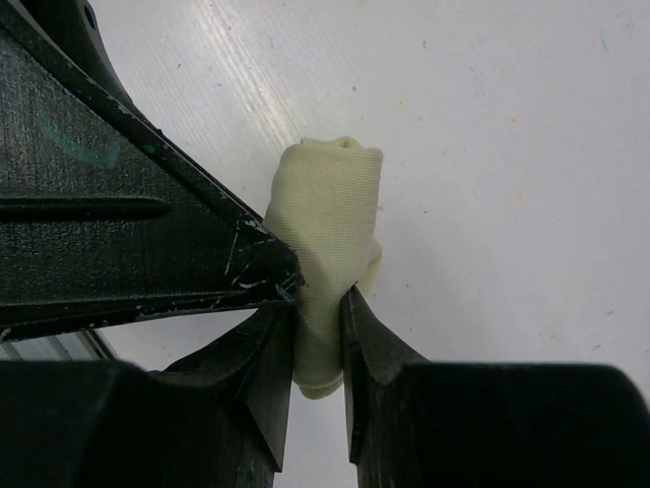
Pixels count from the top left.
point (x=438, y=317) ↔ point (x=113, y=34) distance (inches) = 14.0
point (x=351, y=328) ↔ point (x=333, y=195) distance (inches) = 1.5
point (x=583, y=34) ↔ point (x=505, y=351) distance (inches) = 12.1
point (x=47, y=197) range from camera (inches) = 3.2
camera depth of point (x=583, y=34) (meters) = 0.372
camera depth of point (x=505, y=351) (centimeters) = 37.8
